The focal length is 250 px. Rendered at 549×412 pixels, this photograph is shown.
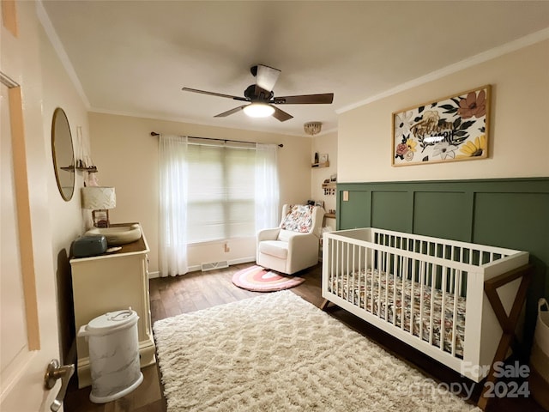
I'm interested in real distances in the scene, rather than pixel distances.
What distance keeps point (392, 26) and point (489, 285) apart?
1.68 m

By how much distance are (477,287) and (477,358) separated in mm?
407

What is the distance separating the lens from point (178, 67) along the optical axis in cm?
217

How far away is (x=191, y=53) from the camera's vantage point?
1.96 meters

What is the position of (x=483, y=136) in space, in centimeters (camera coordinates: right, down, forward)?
(168, -55, 204)

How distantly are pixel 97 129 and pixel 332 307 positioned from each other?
3.60 meters

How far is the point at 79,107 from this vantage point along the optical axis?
8.77 ft

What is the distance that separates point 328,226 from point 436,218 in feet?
7.03

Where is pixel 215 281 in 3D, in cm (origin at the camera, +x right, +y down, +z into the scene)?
(-81, 104, 349)

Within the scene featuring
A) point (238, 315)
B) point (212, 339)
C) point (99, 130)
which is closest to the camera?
point (212, 339)

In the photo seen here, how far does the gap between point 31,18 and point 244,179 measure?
3668mm

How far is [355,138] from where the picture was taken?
3143 millimetres

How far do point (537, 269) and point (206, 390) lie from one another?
7.88 ft

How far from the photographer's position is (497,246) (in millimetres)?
1982

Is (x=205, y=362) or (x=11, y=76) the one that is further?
(x=205, y=362)

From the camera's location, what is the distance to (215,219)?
4.10 meters

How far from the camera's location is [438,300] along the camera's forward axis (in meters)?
1.98

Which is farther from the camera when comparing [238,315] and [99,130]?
[99,130]

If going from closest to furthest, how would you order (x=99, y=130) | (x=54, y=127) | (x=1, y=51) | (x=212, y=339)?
1. (x=1, y=51)
2. (x=54, y=127)
3. (x=212, y=339)
4. (x=99, y=130)

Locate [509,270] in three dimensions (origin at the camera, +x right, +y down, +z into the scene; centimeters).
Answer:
(150, 41, 163)

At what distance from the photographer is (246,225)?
4379 millimetres

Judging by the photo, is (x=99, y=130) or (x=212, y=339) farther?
(x=99, y=130)

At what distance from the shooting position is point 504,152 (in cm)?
195
